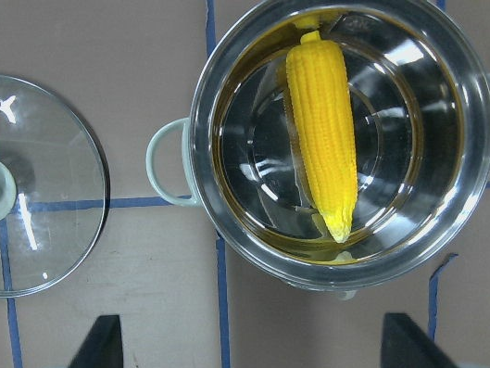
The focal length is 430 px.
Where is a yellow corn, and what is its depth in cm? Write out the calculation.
Pixel: (323, 130)
Edges: (310, 32), (342, 242)
Size in the image = √((342 − 310)² + (242 − 32)²) = 212 px
Physical size ≈ 18.7 cm
Distance = focal length × physical size / size in the image = 430 × 18.7 / 212 = 37.9 cm
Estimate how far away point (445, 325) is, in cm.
49.5
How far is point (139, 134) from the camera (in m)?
0.461
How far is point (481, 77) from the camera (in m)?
0.324
